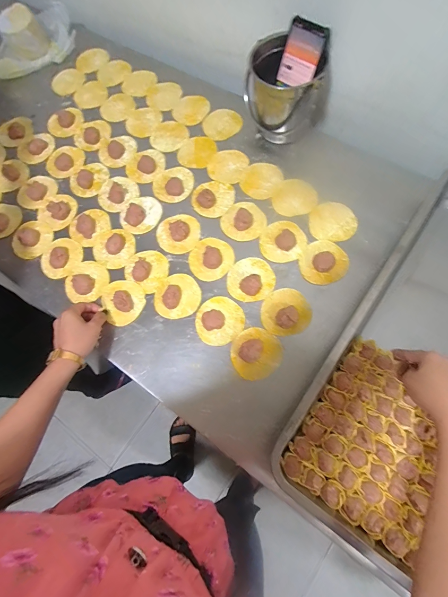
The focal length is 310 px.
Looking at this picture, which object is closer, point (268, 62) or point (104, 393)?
point (268, 62)

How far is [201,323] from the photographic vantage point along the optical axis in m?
0.514

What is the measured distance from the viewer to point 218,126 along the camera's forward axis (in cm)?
64.7

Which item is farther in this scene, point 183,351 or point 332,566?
point 332,566

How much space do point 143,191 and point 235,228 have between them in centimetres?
21.6

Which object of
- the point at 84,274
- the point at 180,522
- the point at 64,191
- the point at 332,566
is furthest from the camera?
the point at 332,566

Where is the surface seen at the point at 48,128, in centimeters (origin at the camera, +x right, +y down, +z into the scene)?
(-39.4, -38.3, 68.8)

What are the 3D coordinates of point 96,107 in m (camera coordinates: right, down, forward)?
(-0.290, -0.433, 0.696)

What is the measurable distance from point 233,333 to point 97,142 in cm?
51.5

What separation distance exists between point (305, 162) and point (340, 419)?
489 mm

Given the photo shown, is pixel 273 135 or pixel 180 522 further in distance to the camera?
pixel 273 135

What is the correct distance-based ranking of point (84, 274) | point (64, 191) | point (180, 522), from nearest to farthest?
point (180, 522) < point (84, 274) < point (64, 191)

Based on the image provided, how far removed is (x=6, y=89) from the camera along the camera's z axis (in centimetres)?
75.3

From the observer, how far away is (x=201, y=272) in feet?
1.811

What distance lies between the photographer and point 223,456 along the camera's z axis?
3.791 ft

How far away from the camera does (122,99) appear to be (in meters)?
0.698

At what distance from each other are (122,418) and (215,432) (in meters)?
0.922

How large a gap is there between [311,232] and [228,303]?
0.198 m

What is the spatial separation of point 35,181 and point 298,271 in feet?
1.882

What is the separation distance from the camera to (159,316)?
539 millimetres

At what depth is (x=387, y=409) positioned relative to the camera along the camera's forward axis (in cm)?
42.8

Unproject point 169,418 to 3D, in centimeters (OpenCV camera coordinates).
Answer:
(-22.4, 48.7, 124.9)

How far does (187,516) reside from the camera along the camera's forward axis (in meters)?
0.357
